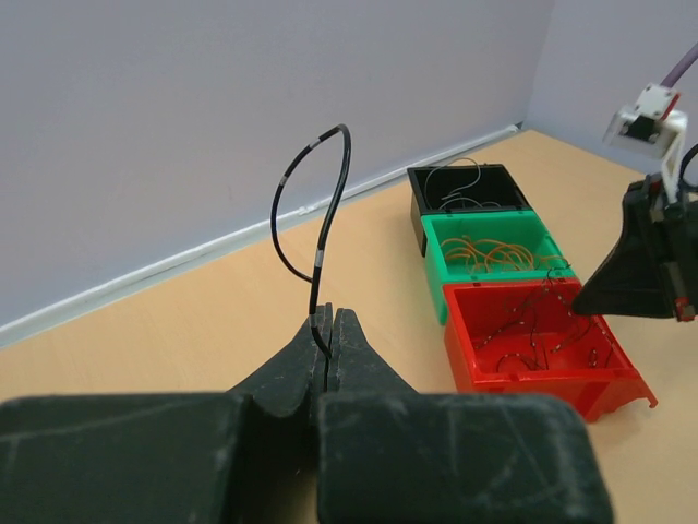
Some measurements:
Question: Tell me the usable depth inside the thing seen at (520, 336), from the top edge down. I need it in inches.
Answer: 3.0

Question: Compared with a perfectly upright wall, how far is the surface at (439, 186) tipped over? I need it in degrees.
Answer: 24

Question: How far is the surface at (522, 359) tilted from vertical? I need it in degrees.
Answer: 87

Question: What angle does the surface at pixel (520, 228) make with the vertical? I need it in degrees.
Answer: 5

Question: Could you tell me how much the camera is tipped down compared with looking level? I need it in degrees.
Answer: 41

